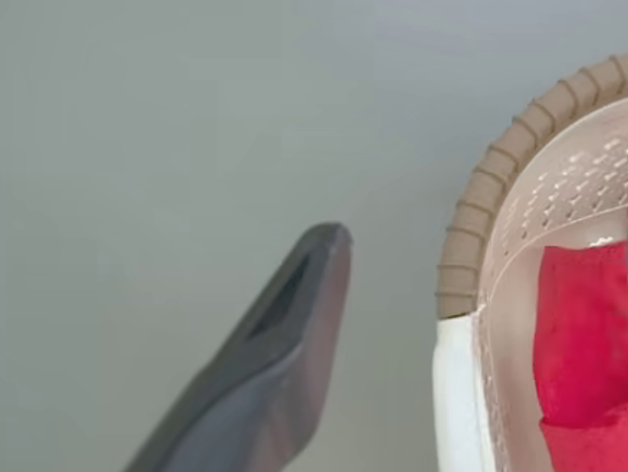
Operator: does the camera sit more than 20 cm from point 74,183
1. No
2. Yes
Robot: 2. Yes
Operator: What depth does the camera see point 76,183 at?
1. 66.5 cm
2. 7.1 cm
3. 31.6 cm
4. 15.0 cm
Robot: 3. 31.6 cm
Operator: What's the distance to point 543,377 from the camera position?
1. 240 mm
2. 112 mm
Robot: 1. 240 mm
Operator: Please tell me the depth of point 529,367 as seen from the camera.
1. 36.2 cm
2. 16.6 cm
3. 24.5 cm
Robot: 3. 24.5 cm
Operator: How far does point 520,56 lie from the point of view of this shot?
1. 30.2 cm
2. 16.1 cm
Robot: 1. 30.2 cm
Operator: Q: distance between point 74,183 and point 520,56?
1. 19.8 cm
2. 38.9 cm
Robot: 1. 19.8 cm
